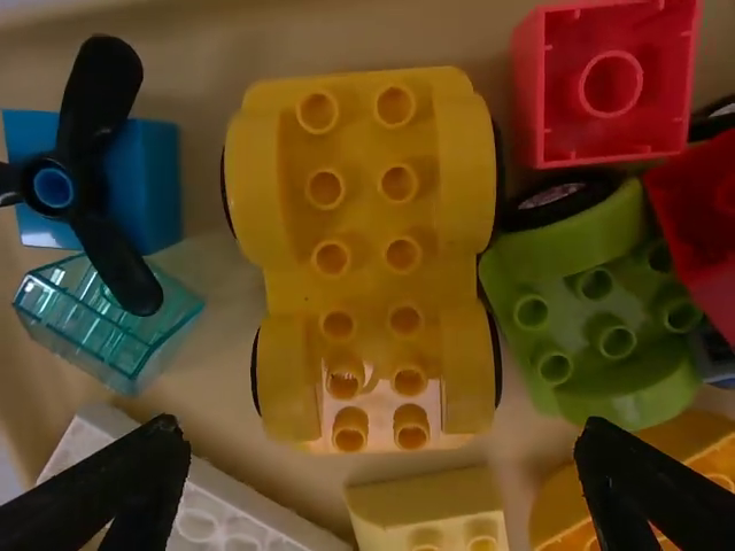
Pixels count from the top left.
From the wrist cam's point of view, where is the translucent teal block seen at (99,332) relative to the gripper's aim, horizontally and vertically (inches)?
Left 2.7 inches / up 0.6 inches.

